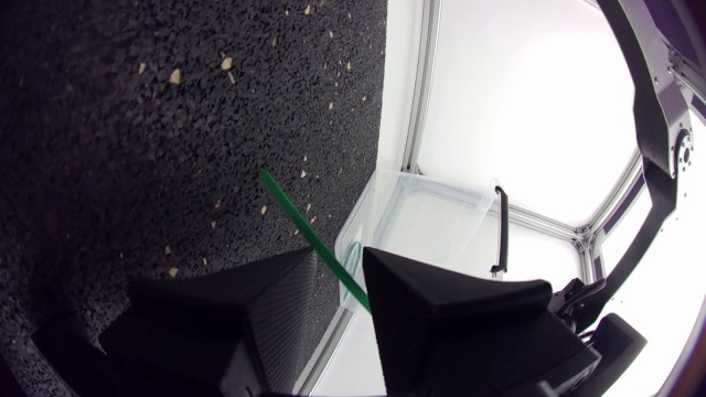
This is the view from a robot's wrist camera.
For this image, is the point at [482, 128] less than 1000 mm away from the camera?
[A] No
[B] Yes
B
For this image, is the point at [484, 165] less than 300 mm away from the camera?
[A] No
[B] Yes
A
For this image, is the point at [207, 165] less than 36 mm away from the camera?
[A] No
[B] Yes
A
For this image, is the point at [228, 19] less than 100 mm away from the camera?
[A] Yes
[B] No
A
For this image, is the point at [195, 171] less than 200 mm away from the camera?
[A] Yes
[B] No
A
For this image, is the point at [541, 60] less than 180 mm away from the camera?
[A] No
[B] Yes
A
